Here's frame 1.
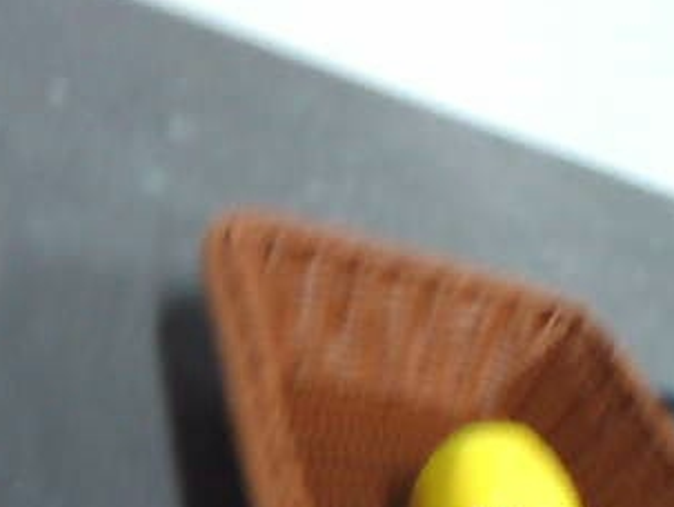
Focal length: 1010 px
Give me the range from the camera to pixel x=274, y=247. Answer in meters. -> 0.40m
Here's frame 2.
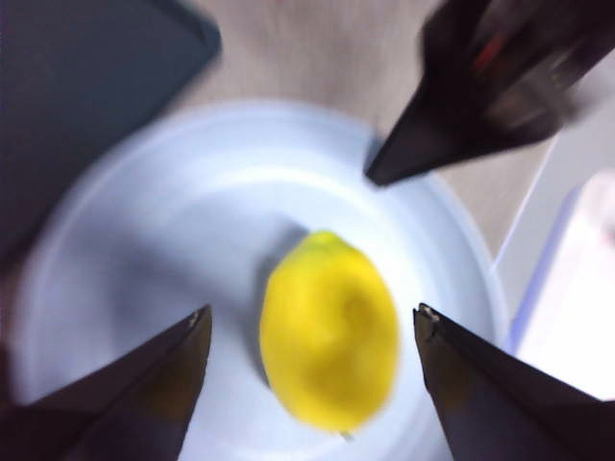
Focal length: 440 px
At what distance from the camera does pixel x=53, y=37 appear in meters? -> 0.30m
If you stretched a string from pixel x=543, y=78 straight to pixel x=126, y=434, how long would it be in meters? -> 0.16m
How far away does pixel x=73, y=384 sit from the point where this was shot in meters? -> 0.09m
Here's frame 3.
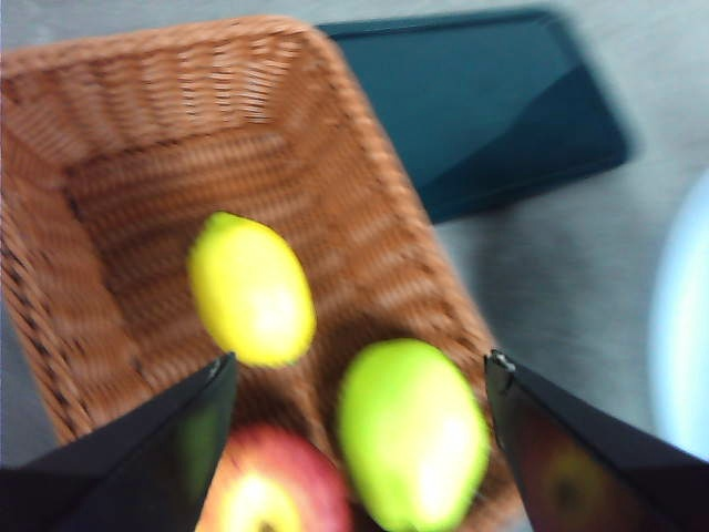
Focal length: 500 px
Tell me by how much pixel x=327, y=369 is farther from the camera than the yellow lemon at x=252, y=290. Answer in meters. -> 0.05m
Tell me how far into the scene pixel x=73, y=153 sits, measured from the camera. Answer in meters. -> 0.28m
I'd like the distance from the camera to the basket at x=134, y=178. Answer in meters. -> 0.29m
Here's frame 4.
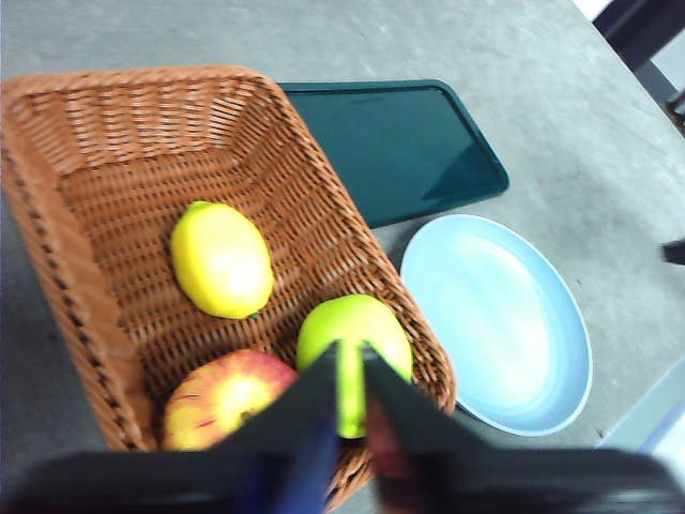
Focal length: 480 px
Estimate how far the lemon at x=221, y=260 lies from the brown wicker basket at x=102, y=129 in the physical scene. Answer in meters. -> 0.13m
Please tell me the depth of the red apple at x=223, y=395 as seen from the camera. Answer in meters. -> 0.23m
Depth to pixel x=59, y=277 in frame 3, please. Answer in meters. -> 0.23m
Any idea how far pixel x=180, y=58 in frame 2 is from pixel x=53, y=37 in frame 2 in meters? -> 0.08m
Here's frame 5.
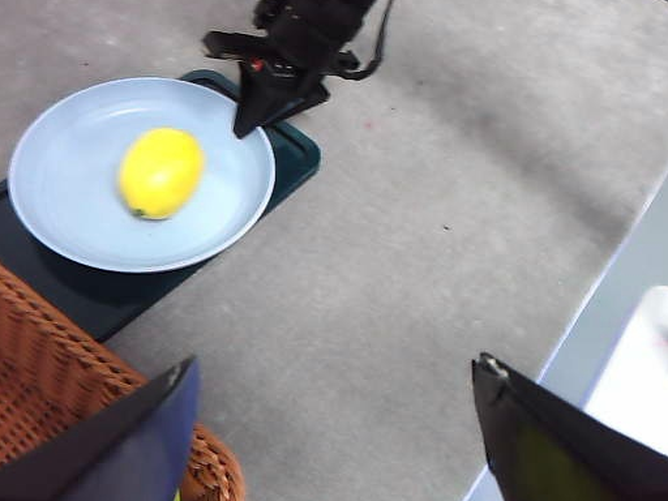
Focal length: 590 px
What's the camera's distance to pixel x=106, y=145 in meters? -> 0.50m
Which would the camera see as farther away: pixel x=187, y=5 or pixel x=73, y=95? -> Pixel x=187, y=5
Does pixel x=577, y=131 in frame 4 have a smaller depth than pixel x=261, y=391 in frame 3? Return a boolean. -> False
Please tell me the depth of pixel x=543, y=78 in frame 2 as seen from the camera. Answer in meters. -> 0.15m
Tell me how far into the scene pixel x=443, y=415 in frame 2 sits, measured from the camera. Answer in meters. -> 0.11m
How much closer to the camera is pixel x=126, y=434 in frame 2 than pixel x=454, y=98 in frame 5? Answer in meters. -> 0.52m
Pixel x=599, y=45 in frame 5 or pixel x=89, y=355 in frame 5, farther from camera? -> Pixel x=599, y=45 in frame 5
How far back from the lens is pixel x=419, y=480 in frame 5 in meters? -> 0.39m
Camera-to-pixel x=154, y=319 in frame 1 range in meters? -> 0.43m
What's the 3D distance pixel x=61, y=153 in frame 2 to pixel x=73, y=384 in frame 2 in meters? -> 0.23m
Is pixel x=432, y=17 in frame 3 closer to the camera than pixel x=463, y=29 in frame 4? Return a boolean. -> True
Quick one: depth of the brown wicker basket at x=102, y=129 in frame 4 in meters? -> 0.32m
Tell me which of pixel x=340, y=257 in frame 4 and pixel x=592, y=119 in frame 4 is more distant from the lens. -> Pixel x=592, y=119 in frame 4
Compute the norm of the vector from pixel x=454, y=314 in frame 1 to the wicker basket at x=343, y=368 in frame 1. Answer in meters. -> 0.05m
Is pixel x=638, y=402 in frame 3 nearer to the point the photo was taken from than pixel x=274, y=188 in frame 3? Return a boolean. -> False
